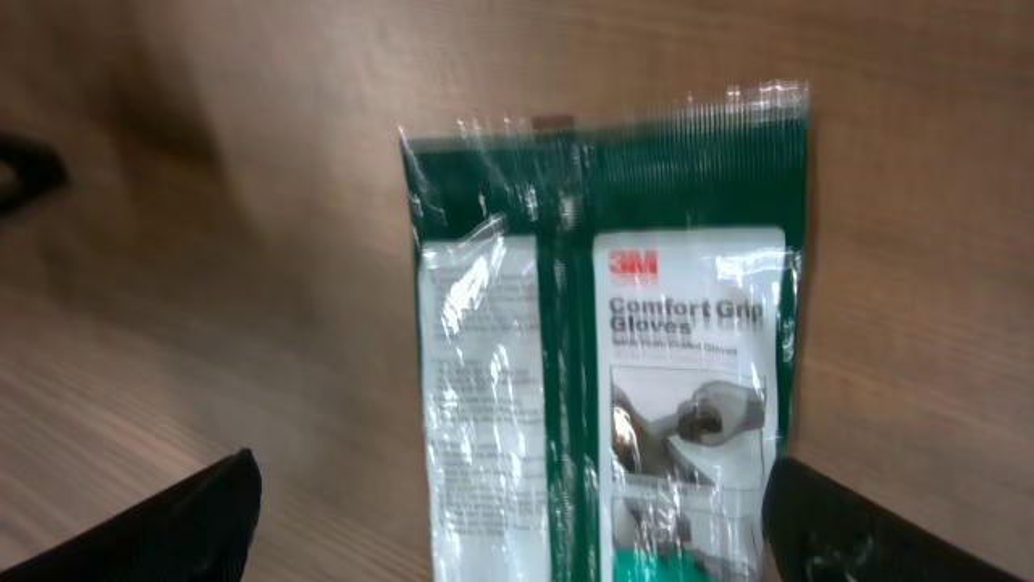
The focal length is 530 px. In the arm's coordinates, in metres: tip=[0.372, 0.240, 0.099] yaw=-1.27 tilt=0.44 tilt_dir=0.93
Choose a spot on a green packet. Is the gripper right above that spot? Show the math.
Green packet: at (608, 236)
Where the gripper would land: (585, 367)
Offset right in the picture ≈ 0.007 m
Offset up in the picture ≈ 0.047 m
Picture right, in the arm's axes = (cos(yaw), sin(yaw)) = (cos(-1.27), sin(-1.27)) = (0.296, -0.955)
Picture up, in the arm's axes = (-sin(yaw), cos(yaw)) = (0.955, 0.296)
Move = offset right × picture right + offset up × picture up = 0.007 × (0.296, -0.955) + 0.047 × (0.955, 0.296) = (0.047, 0.007) m
New position = tip + move = (0.372, 0.240) + (0.047, 0.007) = (0.419, 0.247) m
Distance to move = √(0.047² + 0.007²) = 0.048 m
Lined up (within 0.02 m)? 0.048 ≥ 0.02, so no
